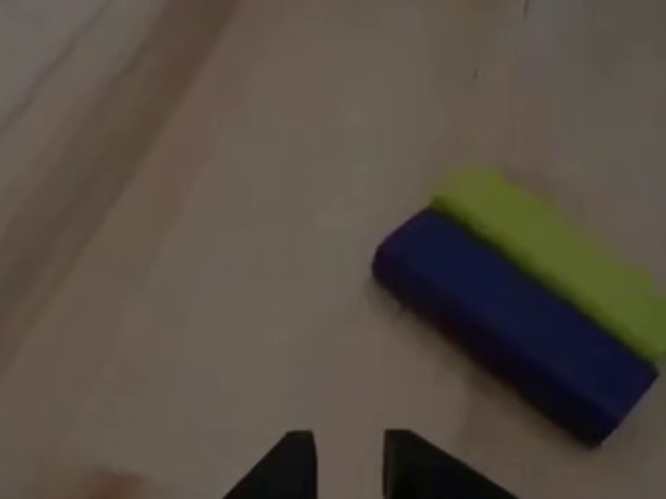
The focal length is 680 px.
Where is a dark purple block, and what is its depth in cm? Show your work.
Pixel: (515, 325)
Edges: (392, 236), (627, 411)
Apparent size = √((627 − 392)² + (411 − 236)²) = 293 px
Physical size ≈ 7.4 cm
Depth = focal length × physical size ÷ apparent size = 680 × 7.4 ÷ 293 = 17.2 cm
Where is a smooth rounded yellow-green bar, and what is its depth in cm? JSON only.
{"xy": [606, 285], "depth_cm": 18.2}
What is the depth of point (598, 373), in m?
0.165
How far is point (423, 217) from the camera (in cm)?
19.2
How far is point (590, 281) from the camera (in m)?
0.182
